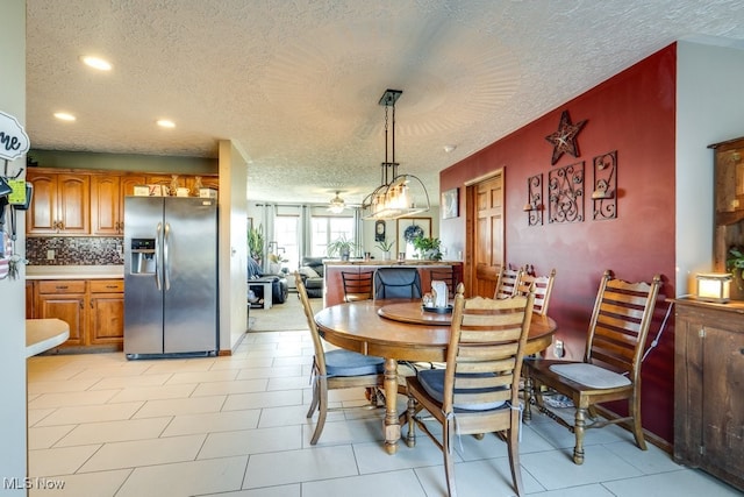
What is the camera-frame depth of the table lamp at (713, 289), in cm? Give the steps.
Edge pixels: (695, 287), (730, 287)
True size across the view ≈ 18.7 cm
Apparent size = 730 - 695 = 35 px
Focal length ≈ 350 px
Depth = focal length × true size / apparent size = 350 × 18.7 / 35 = 187.0 cm
